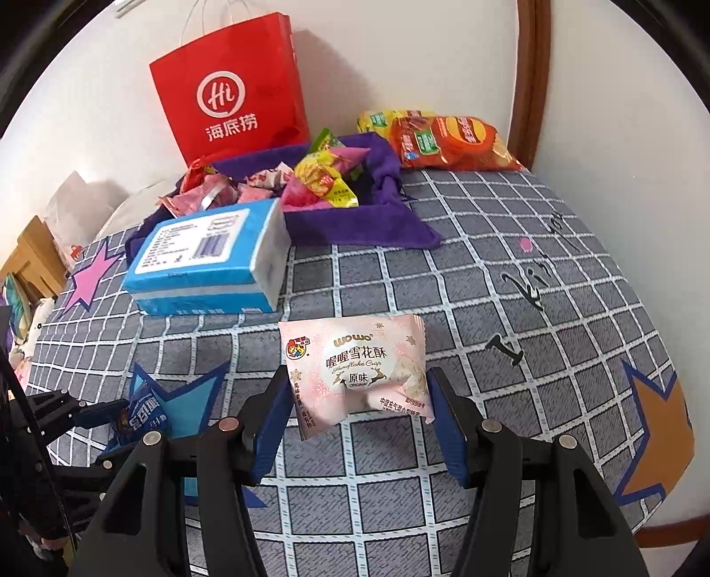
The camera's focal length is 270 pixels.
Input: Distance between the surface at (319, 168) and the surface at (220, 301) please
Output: The segment joining the surface at (319, 168) and the surface at (220, 301) has a length of 16.3 cm.
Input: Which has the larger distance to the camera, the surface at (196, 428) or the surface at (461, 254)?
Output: Between the surface at (461, 254) and the surface at (196, 428), the one that lies farther from the camera is the surface at (461, 254).
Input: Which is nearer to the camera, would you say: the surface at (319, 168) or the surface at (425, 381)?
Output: Depth-wise, of the surface at (319, 168) and the surface at (425, 381), the nearer is the surface at (425, 381).
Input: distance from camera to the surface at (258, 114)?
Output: The estimated depth of the surface at (258, 114) from the camera is 33.4 cm.
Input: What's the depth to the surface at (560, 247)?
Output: The camera sees the surface at (560, 247) at a depth of 24.5 cm.
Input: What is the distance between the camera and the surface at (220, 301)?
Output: From the lens, the surface at (220, 301) is about 20.6 cm away.
